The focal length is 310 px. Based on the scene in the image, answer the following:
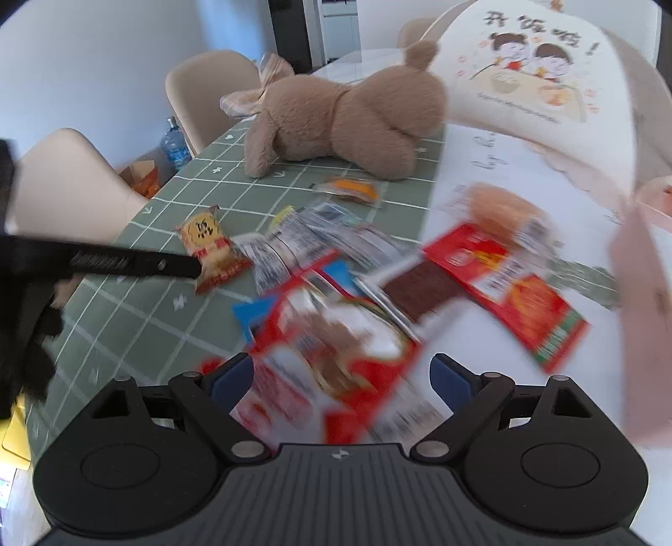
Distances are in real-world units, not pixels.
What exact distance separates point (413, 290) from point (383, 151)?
15.3 cm

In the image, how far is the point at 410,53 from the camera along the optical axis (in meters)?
0.25

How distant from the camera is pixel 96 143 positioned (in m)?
1.19

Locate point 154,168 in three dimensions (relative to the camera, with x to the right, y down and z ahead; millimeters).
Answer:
(-1005, -622, 1414)

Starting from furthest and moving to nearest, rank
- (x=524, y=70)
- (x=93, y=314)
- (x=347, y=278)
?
(x=524, y=70) → (x=93, y=314) → (x=347, y=278)

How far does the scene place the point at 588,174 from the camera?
0.921 ft

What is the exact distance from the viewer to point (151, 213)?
33.2 cm

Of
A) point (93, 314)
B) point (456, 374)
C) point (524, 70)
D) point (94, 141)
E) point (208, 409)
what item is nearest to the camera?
point (208, 409)

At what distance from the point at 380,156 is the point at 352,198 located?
0.05 m

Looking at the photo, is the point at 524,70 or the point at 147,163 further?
the point at 147,163

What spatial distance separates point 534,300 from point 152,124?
2.07m

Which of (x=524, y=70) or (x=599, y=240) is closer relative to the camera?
(x=599, y=240)

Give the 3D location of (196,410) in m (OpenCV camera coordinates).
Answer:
(-0.035, 0.031, 0.067)

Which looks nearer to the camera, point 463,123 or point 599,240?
point 599,240

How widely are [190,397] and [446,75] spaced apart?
471 millimetres

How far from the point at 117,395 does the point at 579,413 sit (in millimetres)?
128

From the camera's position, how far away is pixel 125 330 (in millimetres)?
230

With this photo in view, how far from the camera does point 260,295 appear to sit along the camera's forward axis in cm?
23.8

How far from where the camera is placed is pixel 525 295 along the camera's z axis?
0.659 ft

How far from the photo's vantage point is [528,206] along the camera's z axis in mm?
225

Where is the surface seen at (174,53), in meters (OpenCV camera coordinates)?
(-1.065, -1.488, 1.417)

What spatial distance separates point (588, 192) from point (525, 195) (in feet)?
0.35

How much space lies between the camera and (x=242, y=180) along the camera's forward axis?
13.64 inches
